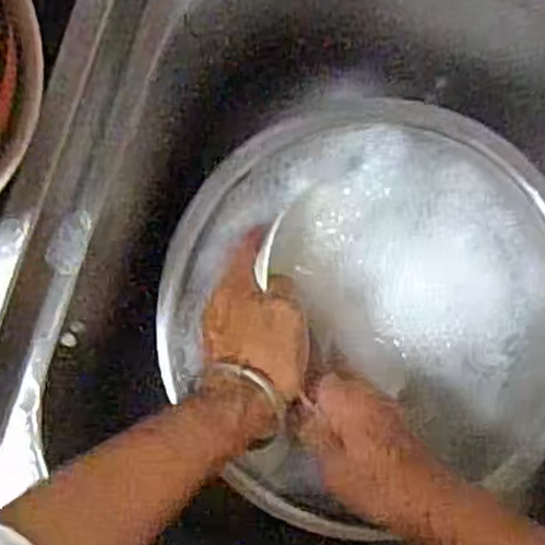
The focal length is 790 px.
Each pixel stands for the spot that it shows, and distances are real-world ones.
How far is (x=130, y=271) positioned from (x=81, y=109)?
9.1 centimetres

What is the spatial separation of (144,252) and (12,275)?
0.298 ft

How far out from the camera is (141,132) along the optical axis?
410mm

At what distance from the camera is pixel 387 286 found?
49.5 centimetres

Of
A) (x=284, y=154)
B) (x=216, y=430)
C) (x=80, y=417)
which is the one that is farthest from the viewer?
(x=284, y=154)

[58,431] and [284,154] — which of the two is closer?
[58,431]

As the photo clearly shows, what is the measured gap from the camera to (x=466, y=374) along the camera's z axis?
1.662 ft

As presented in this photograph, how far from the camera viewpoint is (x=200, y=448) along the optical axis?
365 mm

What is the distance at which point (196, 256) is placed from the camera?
19.11 inches

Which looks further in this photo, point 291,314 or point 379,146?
point 379,146

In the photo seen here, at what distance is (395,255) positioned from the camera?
1.626 feet

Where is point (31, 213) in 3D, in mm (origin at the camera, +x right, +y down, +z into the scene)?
(-108, -25, 372)

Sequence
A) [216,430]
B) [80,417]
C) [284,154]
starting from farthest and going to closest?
[284,154] → [80,417] → [216,430]

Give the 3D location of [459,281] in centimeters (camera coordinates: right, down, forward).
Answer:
(12.1, 0.6, 50.8)

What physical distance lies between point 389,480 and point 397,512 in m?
0.02

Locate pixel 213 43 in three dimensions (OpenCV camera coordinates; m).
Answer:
(-0.030, -0.117, 0.438)

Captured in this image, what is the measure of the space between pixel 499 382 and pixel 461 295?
0.215ft

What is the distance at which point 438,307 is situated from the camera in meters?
0.50

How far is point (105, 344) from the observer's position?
1.389ft

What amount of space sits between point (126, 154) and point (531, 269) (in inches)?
10.55

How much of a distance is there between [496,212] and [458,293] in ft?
0.19

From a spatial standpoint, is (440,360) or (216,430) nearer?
(216,430)

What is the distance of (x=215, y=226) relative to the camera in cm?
48.7
